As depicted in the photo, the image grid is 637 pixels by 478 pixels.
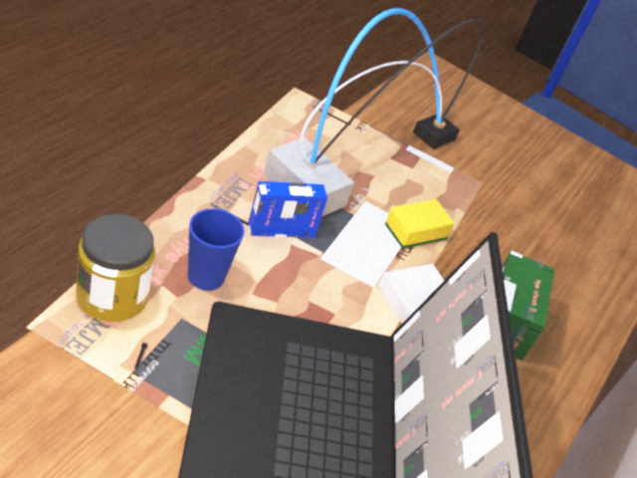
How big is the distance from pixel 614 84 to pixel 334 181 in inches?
58.41

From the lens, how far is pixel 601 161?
5.077 ft

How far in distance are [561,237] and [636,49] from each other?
121.0 cm

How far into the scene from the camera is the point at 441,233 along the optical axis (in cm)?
126.3

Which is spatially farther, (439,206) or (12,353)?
(439,206)

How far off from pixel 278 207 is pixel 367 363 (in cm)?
25.2

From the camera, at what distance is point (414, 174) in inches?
54.37

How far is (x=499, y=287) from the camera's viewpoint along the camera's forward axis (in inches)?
35.59

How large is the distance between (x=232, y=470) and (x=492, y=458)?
0.932 feet

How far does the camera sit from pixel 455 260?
49.45 inches

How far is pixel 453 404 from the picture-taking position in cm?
89.3

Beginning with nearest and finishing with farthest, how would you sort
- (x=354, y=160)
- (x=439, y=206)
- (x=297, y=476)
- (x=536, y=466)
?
(x=297, y=476) → (x=536, y=466) → (x=439, y=206) → (x=354, y=160)

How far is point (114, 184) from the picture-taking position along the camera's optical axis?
250.1cm

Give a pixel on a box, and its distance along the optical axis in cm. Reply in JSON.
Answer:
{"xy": [527, 299], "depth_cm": 112.2}

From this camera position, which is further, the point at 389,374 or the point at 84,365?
the point at 389,374

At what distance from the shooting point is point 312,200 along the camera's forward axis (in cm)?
115.9

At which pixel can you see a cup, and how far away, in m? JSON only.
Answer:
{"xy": [211, 258], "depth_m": 1.042}

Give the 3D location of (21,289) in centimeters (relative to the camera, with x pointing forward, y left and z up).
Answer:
(214.8, 75.7, -12.8)

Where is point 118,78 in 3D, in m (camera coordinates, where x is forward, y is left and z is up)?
(2.875, 0.681, 0.549)
